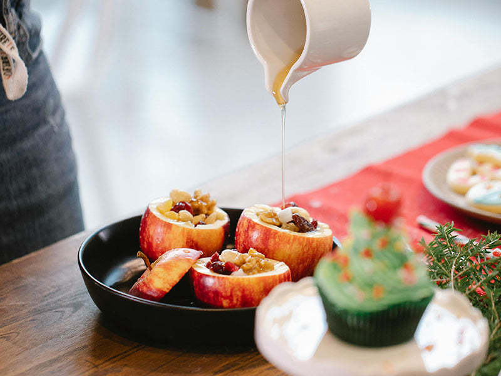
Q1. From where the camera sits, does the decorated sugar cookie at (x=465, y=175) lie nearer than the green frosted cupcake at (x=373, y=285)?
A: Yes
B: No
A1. B: No

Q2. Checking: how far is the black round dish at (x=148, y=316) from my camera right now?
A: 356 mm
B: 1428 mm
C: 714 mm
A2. C: 714 mm

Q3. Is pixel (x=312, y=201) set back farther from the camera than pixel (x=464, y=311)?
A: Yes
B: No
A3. A: Yes

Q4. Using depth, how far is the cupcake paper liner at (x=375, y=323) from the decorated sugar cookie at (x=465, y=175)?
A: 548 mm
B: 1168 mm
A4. A: 548 mm

